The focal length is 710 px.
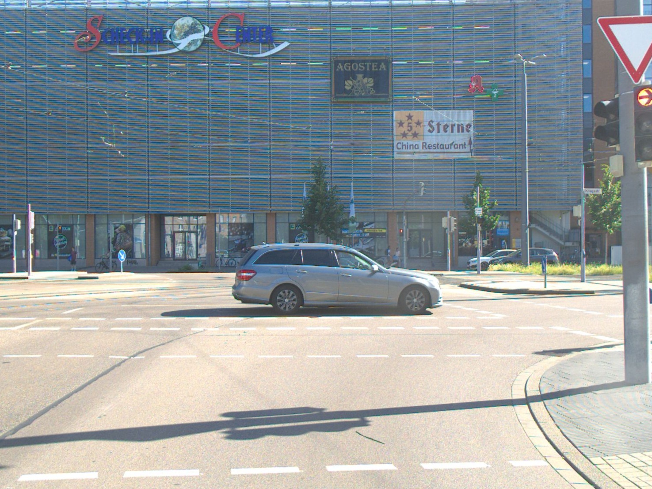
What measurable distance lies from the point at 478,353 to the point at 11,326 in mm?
8285

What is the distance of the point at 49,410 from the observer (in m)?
6.61

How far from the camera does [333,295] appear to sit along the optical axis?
51.5ft

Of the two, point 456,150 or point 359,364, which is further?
point 456,150

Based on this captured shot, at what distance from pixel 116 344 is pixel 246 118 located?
175 feet

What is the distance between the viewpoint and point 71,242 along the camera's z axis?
2480 inches

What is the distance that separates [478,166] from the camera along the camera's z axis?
62787 millimetres

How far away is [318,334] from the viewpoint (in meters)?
12.3

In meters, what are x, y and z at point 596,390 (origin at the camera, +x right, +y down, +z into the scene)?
(2.92, 1.50, 7.77)

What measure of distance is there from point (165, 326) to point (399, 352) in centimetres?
487

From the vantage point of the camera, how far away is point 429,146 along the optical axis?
205ft

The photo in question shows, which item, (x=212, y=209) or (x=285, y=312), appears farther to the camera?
(x=212, y=209)

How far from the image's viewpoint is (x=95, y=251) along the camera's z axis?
62.9 metres

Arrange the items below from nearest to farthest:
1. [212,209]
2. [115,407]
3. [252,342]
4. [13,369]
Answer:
1. [115,407]
2. [13,369]
3. [252,342]
4. [212,209]

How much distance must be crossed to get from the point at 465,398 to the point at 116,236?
1964 inches

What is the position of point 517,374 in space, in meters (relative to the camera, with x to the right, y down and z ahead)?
(2.41, 1.56, 9.03)

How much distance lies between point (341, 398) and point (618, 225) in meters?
52.7

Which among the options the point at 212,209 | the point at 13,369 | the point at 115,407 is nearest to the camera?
the point at 115,407

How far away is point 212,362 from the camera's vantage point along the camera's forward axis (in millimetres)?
9362

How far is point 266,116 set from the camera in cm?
6266

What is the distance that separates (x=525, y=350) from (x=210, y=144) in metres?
54.1

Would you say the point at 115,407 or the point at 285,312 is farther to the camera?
the point at 285,312

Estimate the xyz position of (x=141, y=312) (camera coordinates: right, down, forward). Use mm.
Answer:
(-4131, 1443, 15866)
